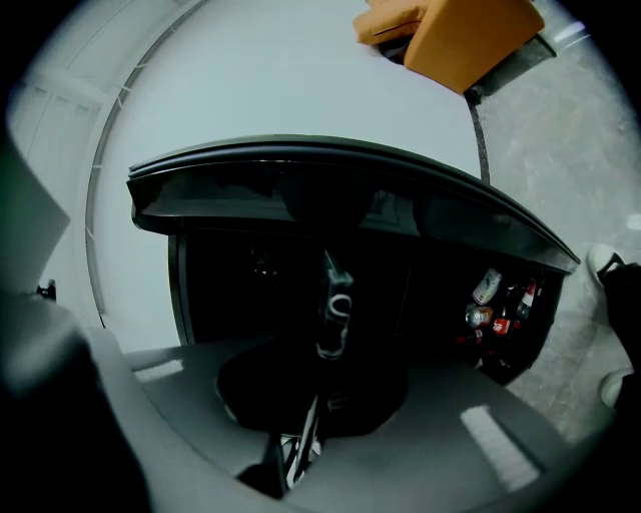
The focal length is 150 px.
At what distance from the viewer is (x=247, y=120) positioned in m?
0.41

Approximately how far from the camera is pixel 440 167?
62mm

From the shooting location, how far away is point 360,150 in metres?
0.06

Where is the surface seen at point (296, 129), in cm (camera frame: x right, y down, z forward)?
(-7.7, -40.9, 41.7)

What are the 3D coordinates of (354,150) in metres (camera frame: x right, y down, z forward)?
(0.016, -0.049, 0.063)

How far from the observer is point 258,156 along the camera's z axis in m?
0.07

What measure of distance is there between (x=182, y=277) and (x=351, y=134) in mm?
550

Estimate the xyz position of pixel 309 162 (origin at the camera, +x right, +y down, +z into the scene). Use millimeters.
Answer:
(-5, -44, 68)

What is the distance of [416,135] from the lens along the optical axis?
0.39m

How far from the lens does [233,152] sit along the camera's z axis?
64mm

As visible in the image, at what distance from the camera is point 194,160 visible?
0.06 meters

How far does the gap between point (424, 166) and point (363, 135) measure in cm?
48.4

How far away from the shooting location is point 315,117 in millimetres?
413

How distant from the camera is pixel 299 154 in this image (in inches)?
2.56
